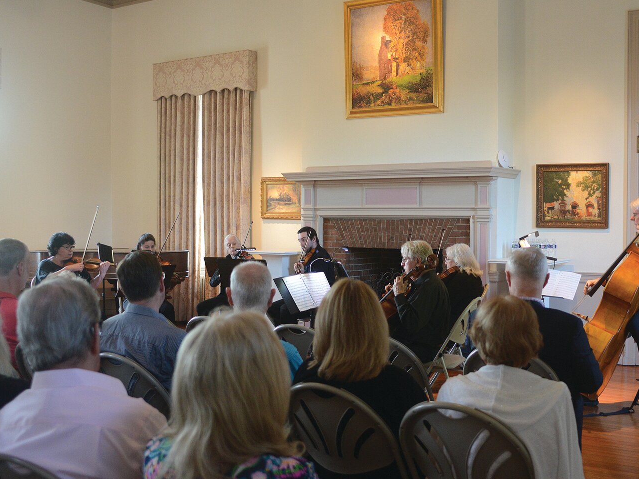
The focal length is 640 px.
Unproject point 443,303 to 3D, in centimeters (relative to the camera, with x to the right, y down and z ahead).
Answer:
(78, 40, 405)

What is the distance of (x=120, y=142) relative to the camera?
30.0 feet

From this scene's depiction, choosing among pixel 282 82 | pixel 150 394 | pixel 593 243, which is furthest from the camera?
pixel 282 82

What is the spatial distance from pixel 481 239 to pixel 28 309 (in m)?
5.04

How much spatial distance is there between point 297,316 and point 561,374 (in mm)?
2932

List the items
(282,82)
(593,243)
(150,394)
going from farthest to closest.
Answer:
1. (282,82)
2. (593,243)
3. (150,394)

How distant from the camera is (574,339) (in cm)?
266

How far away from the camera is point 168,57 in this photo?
8661 millimetres

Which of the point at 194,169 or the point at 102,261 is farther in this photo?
the point at 194,169

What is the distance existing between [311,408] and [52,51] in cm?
784

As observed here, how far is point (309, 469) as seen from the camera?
1.27 meters

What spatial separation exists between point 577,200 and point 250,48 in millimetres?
4349

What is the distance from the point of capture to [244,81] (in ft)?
26.0

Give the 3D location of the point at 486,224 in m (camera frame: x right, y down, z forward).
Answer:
(1.61, -0.15, 6.15)

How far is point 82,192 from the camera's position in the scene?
8823mm

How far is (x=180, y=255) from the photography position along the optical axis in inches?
299

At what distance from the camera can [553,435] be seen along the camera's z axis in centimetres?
188

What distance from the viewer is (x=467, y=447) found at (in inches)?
72.1

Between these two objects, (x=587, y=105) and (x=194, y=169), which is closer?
(x=587, y=105)

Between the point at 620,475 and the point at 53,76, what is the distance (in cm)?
790

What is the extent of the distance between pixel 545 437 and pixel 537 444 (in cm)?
3

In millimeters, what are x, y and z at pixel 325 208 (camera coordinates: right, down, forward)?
(61, -337, 7031)
